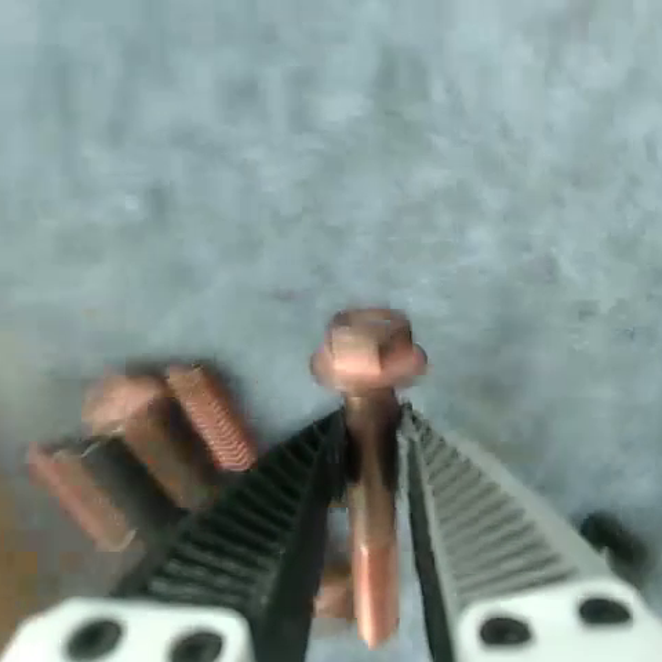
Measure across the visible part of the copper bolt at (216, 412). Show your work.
Real size ≈ 1.0 cm
Opposite edges: (193, 427), (232, 403)
Size in pixels = √((232 - 193)² + (427 - 403)²) = 46 px
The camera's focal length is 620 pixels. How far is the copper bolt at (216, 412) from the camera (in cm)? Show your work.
Depth = focal length · real size / size in pixels = 620 · 1.0 / 46 = 13.5 cm
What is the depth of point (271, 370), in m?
0.15
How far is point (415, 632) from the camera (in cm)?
17.0
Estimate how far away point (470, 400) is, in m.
0.15
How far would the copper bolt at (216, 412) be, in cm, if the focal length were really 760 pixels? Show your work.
Depth = focal length · real size / size in pixels = 760 · 1.0 / 46 = 16.5 cm
